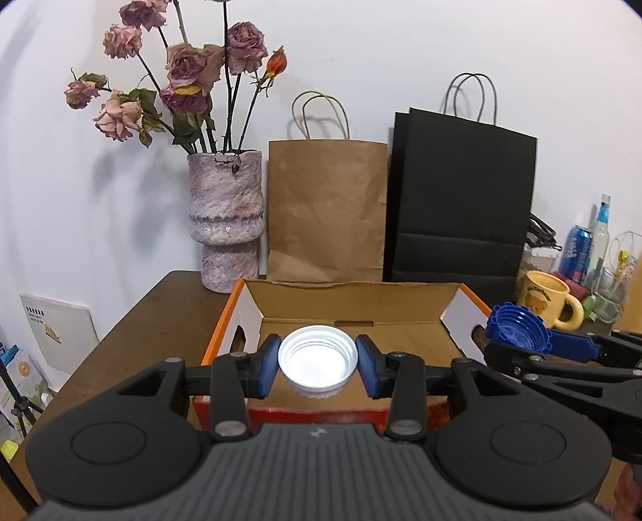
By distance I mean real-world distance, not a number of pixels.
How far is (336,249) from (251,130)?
27.2 cm

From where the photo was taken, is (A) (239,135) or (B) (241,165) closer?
(B) (241,165)

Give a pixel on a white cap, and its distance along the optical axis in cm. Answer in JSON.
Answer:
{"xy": [318, 360], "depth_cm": 14.3}

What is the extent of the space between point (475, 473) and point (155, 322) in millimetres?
464

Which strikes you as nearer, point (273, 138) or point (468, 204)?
point (468, 204)

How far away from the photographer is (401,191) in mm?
440

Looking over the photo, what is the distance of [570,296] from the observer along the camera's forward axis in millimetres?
391

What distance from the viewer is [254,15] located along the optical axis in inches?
16.17

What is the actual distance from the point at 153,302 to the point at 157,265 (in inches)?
7.53

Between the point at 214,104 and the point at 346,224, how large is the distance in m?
0.341

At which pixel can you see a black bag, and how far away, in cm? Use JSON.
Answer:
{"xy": [461, 200], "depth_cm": 43.8}

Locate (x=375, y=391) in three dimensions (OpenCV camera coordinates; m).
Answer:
(0.021, 0.046, 0.103)

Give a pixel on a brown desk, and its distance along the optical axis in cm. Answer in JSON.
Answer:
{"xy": [132, 320], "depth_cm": 40.1}

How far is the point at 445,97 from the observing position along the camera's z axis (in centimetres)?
46.8

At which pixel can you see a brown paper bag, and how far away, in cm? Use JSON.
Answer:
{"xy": [327, 208], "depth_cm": 49.4}

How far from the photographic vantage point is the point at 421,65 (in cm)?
44.6

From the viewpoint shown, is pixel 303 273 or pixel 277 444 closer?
pixel 277 444

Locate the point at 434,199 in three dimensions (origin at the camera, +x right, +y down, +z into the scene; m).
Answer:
(0.182, -0.107, 0.441)

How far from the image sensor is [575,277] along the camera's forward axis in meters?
0.543

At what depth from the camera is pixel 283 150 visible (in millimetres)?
487

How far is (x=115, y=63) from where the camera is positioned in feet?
1.415
